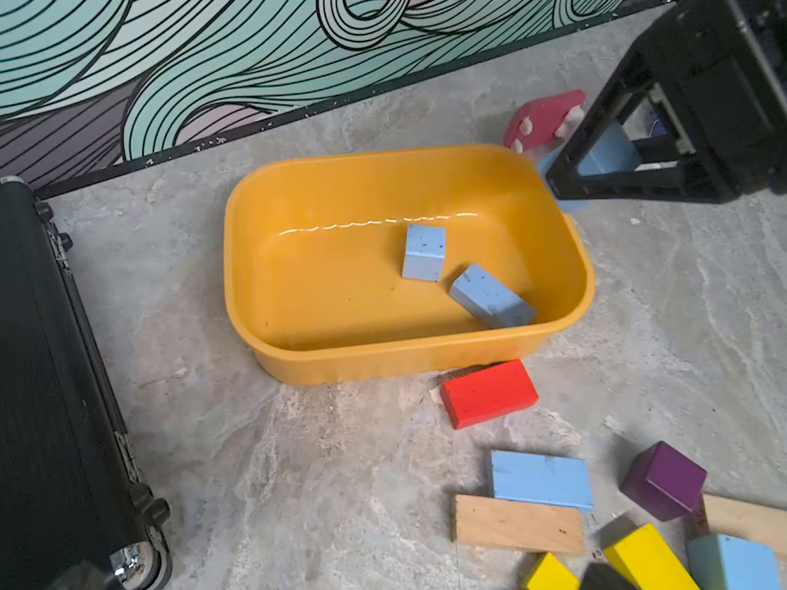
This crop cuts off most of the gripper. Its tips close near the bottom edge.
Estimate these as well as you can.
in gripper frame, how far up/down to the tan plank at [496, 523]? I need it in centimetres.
The up/down move of the end effector in its own frame that lines it up with the tan plank at [496, 523] is 14.9cm down.
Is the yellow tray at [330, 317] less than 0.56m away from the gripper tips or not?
Yes
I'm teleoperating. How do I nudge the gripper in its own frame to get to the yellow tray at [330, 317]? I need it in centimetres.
The fingertips will meet the yellow tray at [330, 317] after a gripper-frame move of 0.6cm to the left, 8.6cm down and 26.7cm forward.
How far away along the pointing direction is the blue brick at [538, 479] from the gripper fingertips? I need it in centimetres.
15.8cm forward.
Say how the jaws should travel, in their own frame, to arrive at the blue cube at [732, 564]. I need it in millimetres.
Measured from the fingertips in the gripper frame, the blue cube at [732, 564] lies 216mm to the right, 147mm down and 111mm forward.
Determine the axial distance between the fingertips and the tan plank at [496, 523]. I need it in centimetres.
Something like 13.8cm.
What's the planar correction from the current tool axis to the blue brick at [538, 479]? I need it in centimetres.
To line the gripper up with the blue brick at [538, 479] in its own frame, it should move 12.5cm to the right and 13.6cm down.
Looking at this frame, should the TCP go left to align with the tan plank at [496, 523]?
No
